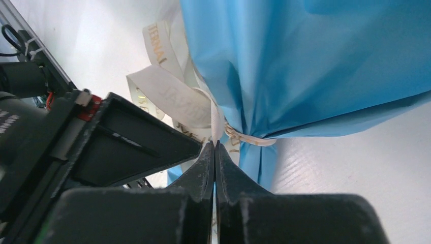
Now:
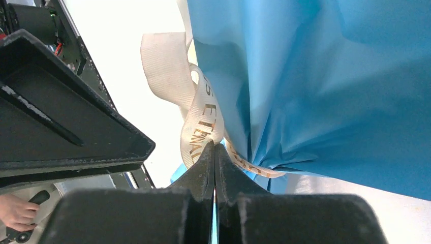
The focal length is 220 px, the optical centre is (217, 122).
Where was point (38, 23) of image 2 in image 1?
[28, 77]
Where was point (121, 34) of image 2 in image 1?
[115, 69]
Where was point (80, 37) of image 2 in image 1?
[71, 82]
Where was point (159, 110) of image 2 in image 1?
hidden
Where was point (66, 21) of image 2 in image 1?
[55, 70]
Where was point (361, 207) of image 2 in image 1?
on the gripper
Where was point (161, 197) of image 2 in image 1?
on the gripper
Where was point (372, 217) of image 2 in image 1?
on the gripper
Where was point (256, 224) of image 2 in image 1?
on the gripper
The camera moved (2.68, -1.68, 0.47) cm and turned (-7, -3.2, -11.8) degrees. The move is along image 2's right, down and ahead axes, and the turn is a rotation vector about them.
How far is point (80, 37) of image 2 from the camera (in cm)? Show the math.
Match in image 1: (71, 82)
Lens distortion: small
Without the rotation = (71, 82) rotated by (7, 3.2, 11.8) degrees = (97, 27)
Disparity in x = 97 - 80 = 17 px
Pixels from centre = 97 - 217 = -120 px
Depth = (focal length * move right - pixels from centre * move ahead) / disparity = (220 * 2.68 - (-120) * 0.47) / 17 = (589.6 - (-56.4)) / 17 = 646 / 17 = 38.0 cm
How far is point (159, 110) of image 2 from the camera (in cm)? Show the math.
Match in image 1: hidden, so can't triangulate
Estimated depth ≈ 28.7 cm
